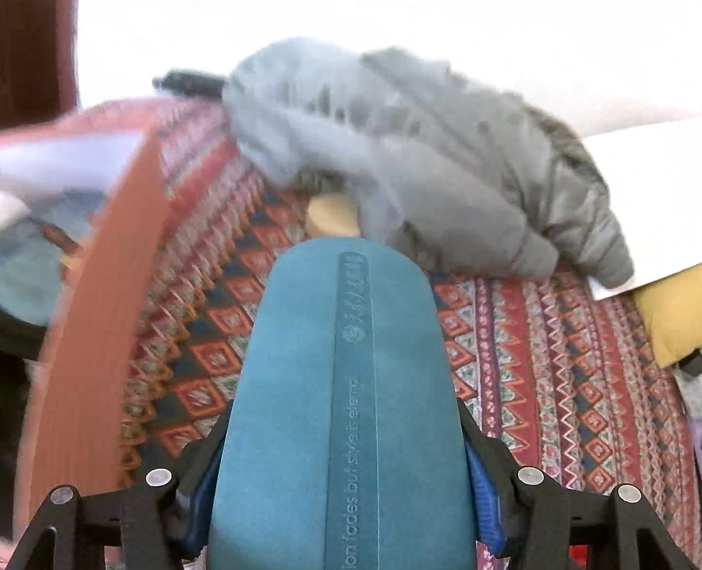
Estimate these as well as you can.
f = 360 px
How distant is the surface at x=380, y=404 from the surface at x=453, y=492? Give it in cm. Approximately 2.7 centimeters
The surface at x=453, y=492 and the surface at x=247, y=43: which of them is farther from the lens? The surface at x=247, y=43
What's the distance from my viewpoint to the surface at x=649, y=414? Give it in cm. Approximately 36.7 centimeters
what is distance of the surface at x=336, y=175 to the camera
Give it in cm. Approximately 39.4 centimeters
